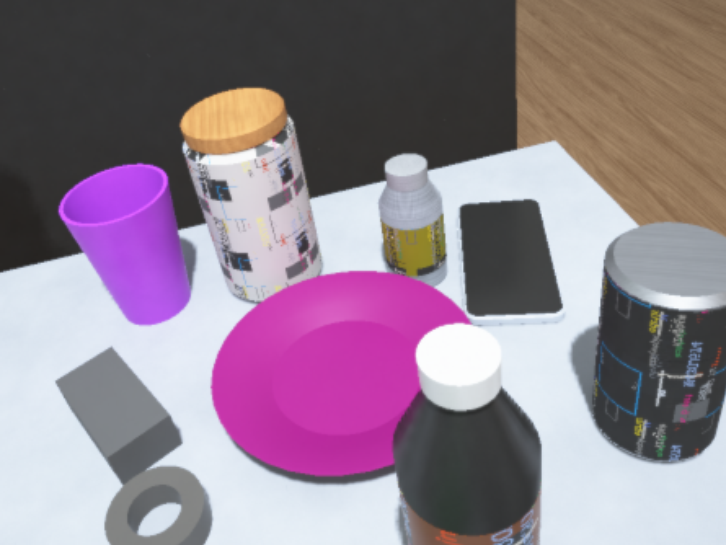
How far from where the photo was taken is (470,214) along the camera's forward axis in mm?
598

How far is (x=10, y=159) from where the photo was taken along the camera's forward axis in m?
0.698

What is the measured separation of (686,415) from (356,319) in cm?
22.6

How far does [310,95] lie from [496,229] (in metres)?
0.271

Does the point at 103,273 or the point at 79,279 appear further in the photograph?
the point at 79,279

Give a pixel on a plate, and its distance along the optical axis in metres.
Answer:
(327,369), 0.488 metres

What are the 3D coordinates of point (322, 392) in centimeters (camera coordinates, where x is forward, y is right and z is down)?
(47.3, -2.8, 8.0)

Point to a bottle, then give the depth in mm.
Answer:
(469, 483), 265 mm

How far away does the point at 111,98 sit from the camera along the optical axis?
0.684 metres

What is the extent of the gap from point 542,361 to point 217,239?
248 mm

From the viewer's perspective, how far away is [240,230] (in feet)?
1.660

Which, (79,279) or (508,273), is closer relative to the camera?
(508,273)

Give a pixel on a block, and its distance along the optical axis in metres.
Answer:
(119, 415), 0.445 metres

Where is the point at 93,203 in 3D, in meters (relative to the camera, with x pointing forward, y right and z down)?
(0.537, -0.213, -0.055)

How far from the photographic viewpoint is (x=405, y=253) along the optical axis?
523 mm

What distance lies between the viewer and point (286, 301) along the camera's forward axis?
53.0cm

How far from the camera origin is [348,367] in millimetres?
487

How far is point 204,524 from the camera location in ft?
1.314

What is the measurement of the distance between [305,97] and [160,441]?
41.5 centimetres

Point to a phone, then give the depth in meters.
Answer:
[508,265], 0.542 meters
